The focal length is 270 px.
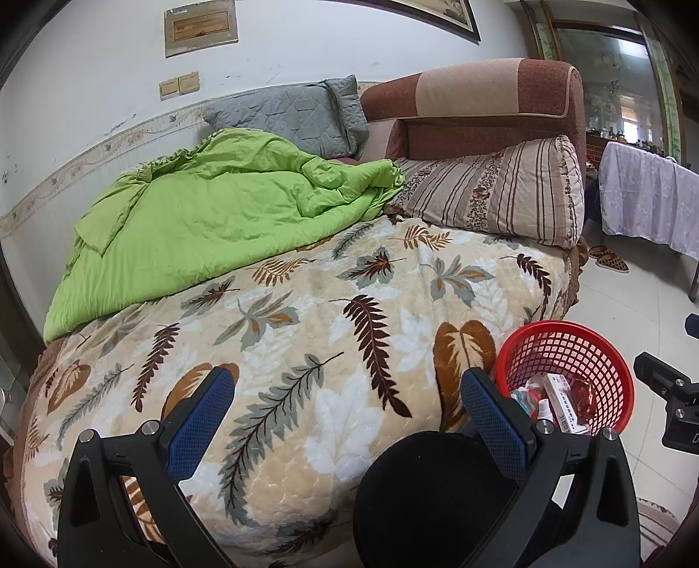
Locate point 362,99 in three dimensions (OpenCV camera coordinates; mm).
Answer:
(71, -936, 1071)

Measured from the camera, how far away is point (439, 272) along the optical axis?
490 mm

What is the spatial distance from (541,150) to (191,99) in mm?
1238

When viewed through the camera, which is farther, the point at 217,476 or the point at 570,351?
the point at 570,351

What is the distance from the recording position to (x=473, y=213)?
2.053ft

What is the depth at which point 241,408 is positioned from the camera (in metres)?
0.284

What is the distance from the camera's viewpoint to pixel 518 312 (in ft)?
1.229

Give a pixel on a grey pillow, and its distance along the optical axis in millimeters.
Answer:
(288, 118), 877 millimeters

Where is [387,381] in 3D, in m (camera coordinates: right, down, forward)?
(0.047, 0.107, 0.303)

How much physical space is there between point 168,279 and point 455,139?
103.5 cm

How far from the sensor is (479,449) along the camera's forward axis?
0.521 ft

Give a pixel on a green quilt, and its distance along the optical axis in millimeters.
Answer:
(210,227), 690 millimeters

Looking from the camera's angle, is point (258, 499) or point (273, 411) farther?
point (273, 411)

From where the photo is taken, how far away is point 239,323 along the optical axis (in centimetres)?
45.2

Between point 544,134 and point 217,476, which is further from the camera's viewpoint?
point 544,134

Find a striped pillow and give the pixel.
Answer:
(498, 197)

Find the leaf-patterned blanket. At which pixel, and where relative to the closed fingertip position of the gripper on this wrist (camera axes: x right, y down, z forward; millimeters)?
(306, 332), offset (-63, 28, 270)

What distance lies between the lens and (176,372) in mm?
351

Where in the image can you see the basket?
[612, 380]

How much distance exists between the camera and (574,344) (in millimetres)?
291

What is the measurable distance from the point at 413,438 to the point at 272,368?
8.60 inches

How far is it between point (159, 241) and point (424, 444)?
770mm
